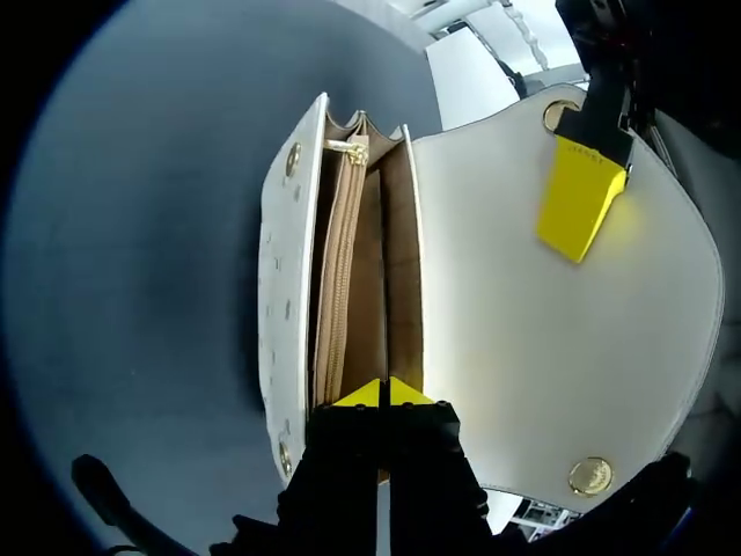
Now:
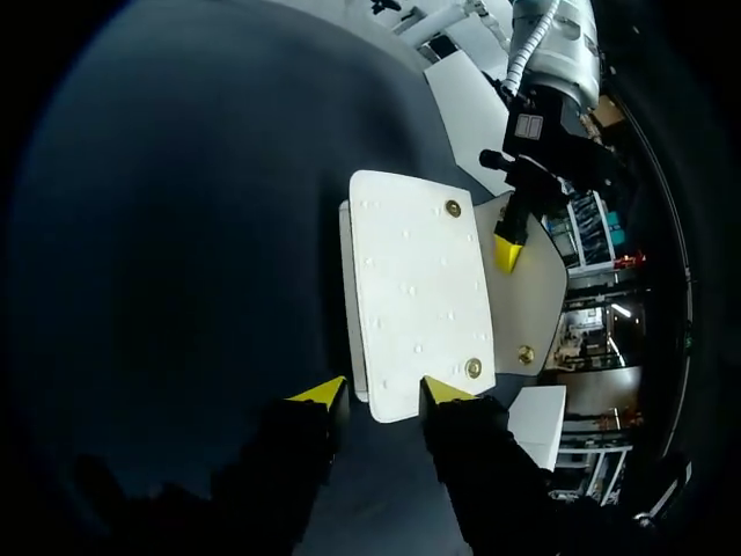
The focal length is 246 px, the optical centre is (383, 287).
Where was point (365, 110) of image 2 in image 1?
[327, 80]
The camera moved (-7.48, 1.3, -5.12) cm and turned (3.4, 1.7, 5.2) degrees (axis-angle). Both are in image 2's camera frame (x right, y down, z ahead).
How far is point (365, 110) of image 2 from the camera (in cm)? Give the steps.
In image 1: (327, 80)
Lens distortion: too large to triangulate
Depth by eye ~ 28.6 cm
